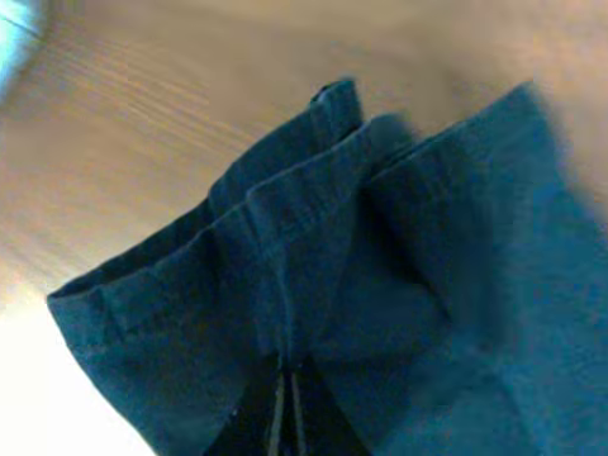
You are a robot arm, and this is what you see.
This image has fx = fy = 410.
Seen from the camera, the clothes at (456, 279) lie at a depth of 21.2 centimeters.
Of the two, pixel (52, 48) and pixel (416, 232), the one nearest the camera is pixel (416, 232).
From the viewpoint of this photo, pixel (432, 90) is 25.2 centimeters away.
By my estimate, pixel (559, 215) is 21.5 centimeters from the camera.
The distance from the camera to pixel (260, 430) comes out to 6.0 centimeters.
Of the pair pixel (466, 109) and pixel (66, 200), the one farther out is pixel (66, 200).
The distance separating pixel (66, 200) and the clothes at (456, 279) is roughly 32.3 centimeters.
